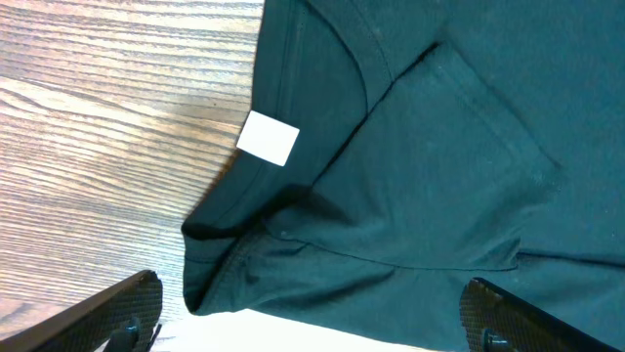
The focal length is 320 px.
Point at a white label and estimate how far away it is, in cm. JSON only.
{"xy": [268, 136], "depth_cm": 21.2}
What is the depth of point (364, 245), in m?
0.239
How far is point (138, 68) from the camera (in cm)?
19.7
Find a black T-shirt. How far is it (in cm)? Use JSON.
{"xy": [447, 182], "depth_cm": 23.5}
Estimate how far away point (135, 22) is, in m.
0.189
